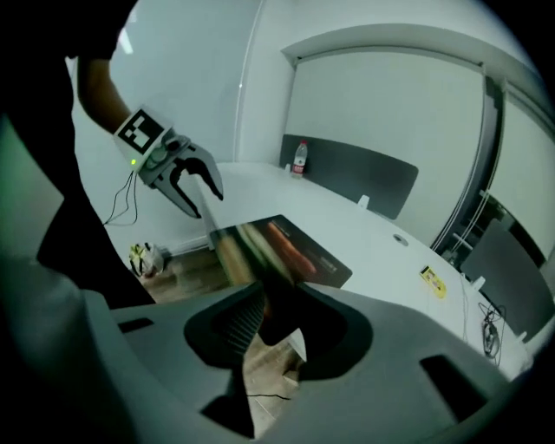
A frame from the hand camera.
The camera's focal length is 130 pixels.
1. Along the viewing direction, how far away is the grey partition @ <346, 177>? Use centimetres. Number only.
57.6
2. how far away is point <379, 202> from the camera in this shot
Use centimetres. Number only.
47.9
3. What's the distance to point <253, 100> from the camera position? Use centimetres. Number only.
76.9
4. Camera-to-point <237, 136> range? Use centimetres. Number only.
88.2
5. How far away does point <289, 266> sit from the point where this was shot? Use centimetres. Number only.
22.0
